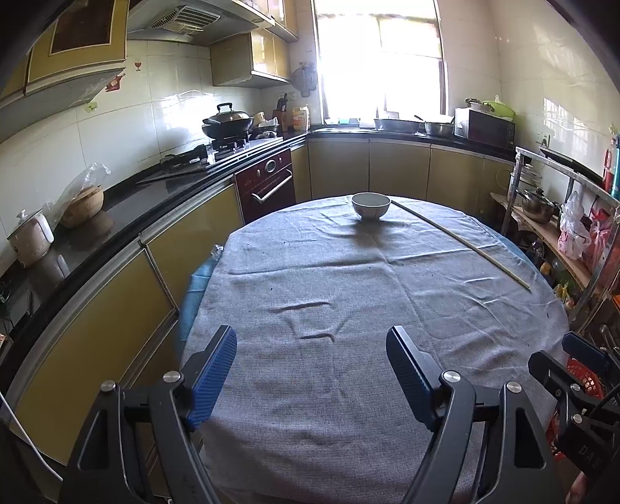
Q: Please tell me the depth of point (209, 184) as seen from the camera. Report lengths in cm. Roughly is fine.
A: approximately 63 centimeters
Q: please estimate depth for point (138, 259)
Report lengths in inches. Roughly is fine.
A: approximately 17 inches
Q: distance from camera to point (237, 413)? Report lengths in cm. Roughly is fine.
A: approximately 25 centimeters
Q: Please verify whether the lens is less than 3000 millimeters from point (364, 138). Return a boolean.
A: true
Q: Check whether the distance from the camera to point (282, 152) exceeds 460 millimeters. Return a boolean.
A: true
